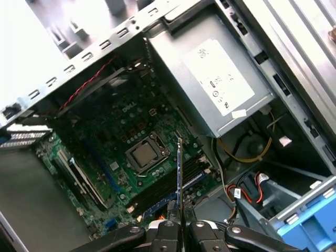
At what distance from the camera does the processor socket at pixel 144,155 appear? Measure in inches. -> 14.3 inches
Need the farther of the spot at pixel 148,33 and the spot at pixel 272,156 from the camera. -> The spot at pixel 272,156
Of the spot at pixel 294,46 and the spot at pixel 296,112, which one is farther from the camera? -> The spot at pixel 294,46
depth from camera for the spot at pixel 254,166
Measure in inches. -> 14.7 inches
